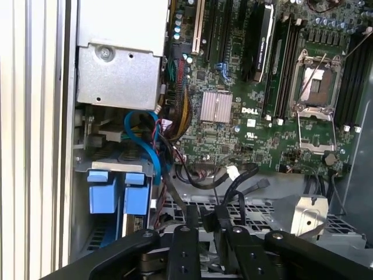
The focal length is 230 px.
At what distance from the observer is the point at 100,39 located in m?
0.174

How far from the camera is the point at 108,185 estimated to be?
0.676 ft

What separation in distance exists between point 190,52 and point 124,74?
0.533 ft

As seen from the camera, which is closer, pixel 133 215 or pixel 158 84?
pixel 158 84

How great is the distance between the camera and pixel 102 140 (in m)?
0.217

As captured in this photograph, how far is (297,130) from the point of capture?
1.171ft

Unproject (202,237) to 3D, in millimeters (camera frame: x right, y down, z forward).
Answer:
(20, 120, 289)

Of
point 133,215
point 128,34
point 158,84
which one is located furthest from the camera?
point 133,215

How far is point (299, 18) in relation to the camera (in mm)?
323

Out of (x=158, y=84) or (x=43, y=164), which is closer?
(x=158, y=84)

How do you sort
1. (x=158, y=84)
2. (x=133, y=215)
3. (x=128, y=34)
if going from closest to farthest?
1. (x=128, y=34)
2. (x=158, y=84)
3. (x=133, y=215)

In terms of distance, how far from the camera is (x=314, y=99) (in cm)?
35.5

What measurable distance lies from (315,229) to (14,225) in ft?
1.426

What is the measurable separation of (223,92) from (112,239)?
24.8 cm

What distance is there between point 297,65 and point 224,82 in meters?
0.114

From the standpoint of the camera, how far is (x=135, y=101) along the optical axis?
0.187 m

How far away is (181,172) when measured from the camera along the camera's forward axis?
35.8 cm

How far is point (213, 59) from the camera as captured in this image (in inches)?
12.92

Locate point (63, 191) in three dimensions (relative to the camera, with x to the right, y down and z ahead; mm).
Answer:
(-104, 41, 193)

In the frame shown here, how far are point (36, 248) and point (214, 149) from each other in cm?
24.6

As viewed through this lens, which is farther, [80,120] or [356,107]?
[356,107]

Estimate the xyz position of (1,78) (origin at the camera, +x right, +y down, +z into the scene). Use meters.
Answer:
(-0.261, -0.091, 0.320)

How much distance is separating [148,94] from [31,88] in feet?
0.795
